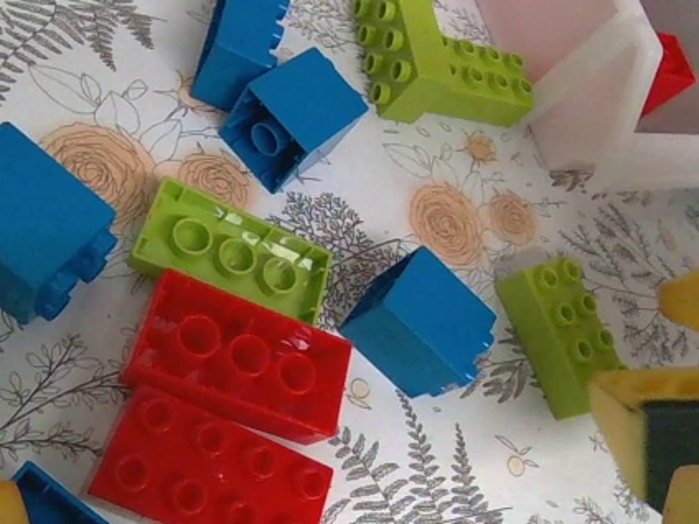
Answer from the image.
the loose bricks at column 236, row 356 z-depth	191 millimetres
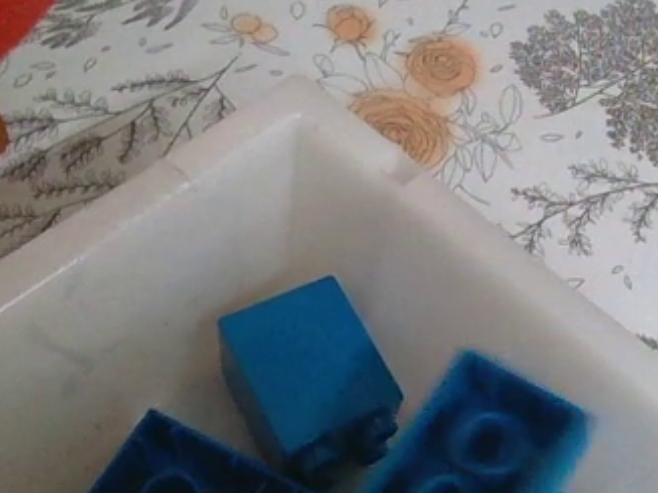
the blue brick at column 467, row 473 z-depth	142 millimetres
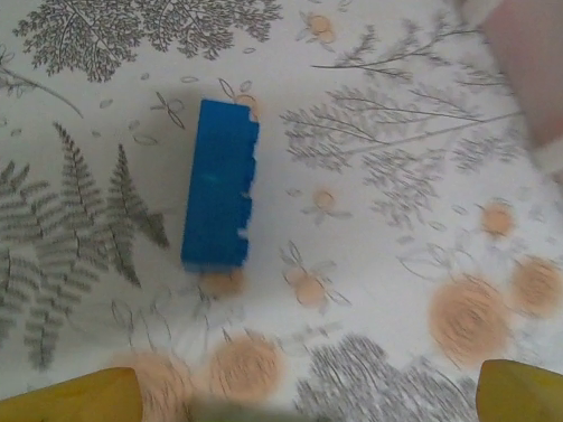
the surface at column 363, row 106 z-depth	218 millimetres
